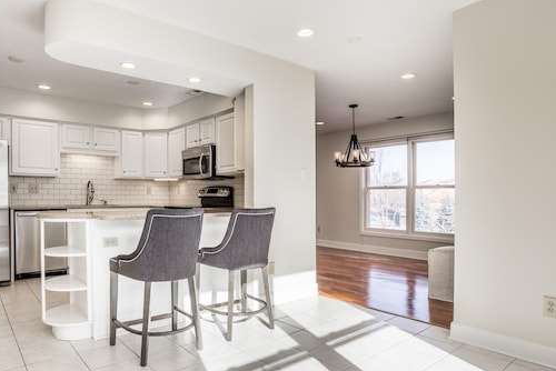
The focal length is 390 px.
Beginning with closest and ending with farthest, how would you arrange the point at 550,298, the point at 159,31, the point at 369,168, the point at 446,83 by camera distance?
the point at 550,298
the point at 159,31
the point at 446,83
the point at 369,168

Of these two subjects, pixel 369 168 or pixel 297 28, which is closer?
pixel 297 28

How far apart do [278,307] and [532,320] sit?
6.65 feet

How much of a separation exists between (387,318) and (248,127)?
2186 mm

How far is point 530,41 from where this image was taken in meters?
2.66

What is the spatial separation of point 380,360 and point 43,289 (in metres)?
2.46

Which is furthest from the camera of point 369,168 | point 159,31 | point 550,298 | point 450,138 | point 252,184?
point 369,168

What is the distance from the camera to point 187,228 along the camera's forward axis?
2.47 metres

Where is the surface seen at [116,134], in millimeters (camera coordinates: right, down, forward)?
(-2509, -781, 5893)

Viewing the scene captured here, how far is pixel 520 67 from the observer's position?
2.70 metres

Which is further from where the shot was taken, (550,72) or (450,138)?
(450,138)

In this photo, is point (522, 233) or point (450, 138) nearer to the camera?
point (522, 233)

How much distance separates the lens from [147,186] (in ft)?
21.3

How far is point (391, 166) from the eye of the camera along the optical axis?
24.4 ft

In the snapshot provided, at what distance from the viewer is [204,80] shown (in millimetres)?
3586

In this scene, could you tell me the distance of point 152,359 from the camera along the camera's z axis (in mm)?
2445

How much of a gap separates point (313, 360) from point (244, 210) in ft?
3.68

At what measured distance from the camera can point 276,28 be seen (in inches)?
129

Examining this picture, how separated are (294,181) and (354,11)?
5.58 feet

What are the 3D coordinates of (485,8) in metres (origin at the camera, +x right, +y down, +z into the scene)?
(1.47, -1.26, 2.90)

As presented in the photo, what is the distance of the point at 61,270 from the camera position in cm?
500

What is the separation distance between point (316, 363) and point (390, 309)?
4.97 feet

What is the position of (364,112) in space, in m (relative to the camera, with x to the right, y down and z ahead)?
(1.42, -1.20, 6.54)
